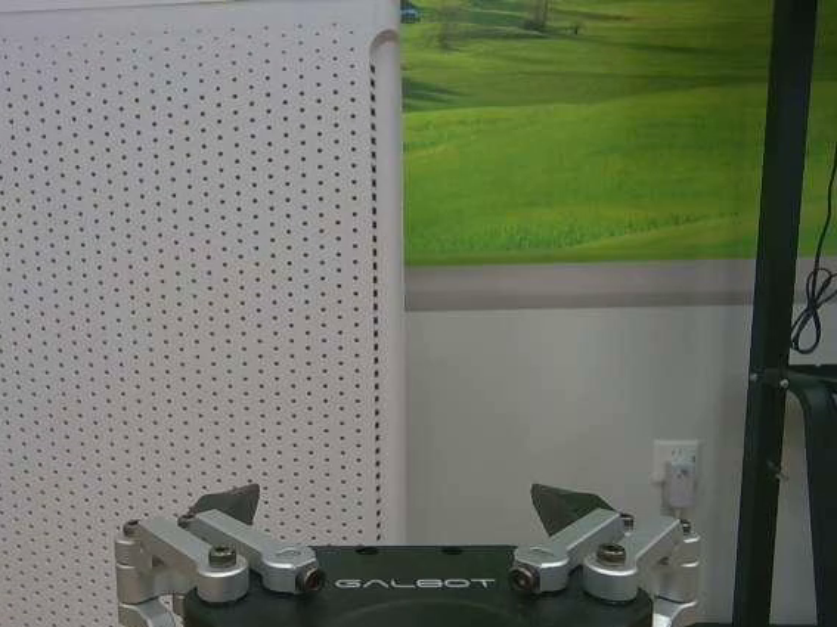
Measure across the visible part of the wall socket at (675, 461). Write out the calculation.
True size ~ 8.2 cm
Edge pixels: (653, 461), (698, 461)
Apparent size = 698 - 653 = 45 px
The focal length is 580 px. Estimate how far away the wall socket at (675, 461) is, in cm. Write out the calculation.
Depth = focal length * true size / apparent size = 580 * 8.2 / 45 = 105.7 cm
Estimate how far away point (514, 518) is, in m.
1.134
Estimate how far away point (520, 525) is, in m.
1.135
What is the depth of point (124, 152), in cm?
58.9
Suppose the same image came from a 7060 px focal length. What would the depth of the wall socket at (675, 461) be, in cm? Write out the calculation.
Depth = focal length * true size / apparent size = 7060 * 8.2 / 45 = 1286.5 cm
